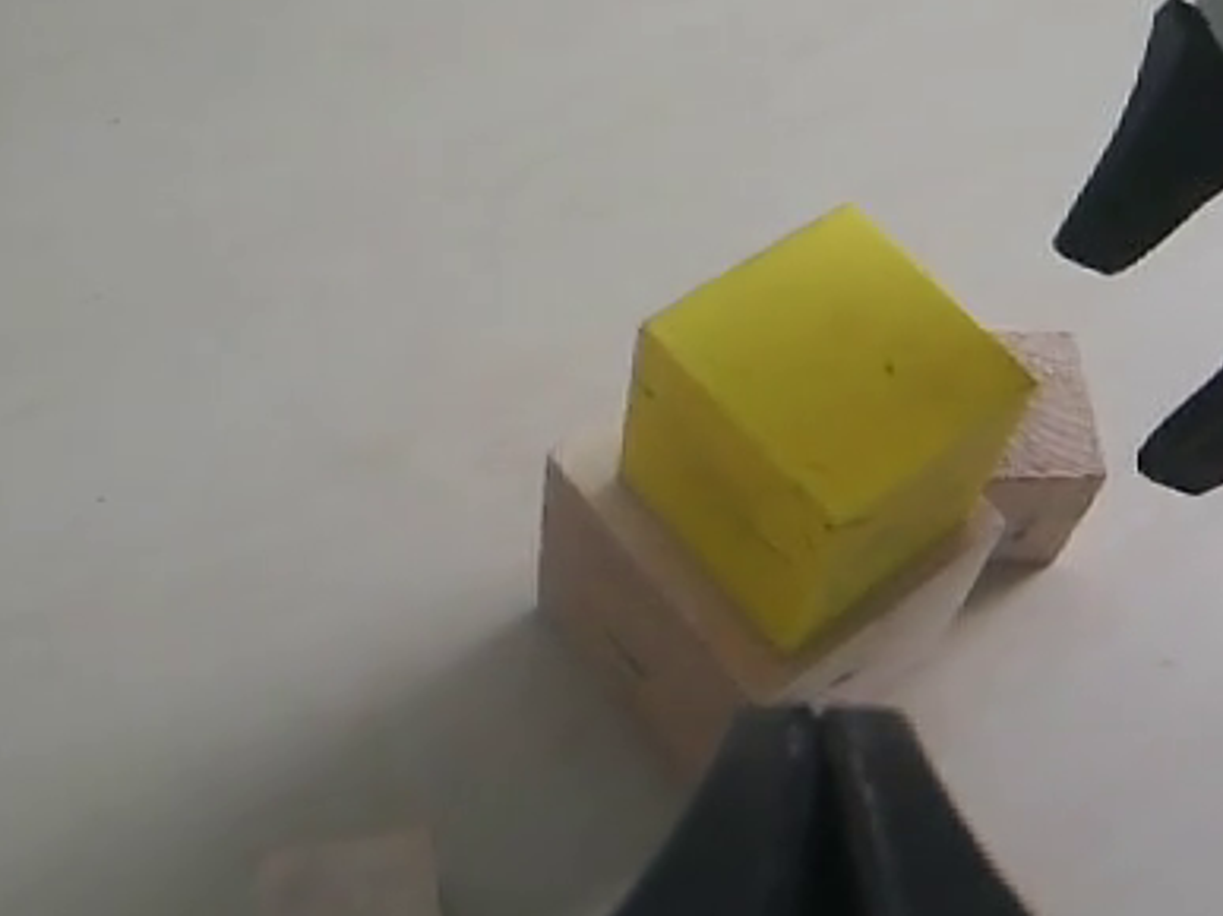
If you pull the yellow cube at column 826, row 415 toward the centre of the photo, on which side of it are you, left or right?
Left
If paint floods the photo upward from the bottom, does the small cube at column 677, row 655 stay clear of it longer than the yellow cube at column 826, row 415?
No
